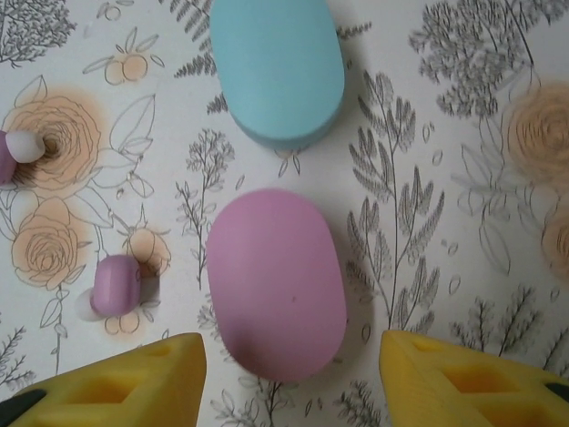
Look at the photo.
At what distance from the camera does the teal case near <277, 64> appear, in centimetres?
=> Approx. 11.2cm.
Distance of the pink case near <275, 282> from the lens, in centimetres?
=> Approx. 10.7cm.
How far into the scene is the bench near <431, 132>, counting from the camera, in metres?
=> Approx. 0.134m.
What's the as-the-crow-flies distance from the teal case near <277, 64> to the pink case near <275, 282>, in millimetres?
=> Approx. 68mm.
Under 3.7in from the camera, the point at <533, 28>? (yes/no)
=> No.
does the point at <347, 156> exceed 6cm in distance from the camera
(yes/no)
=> Yes.
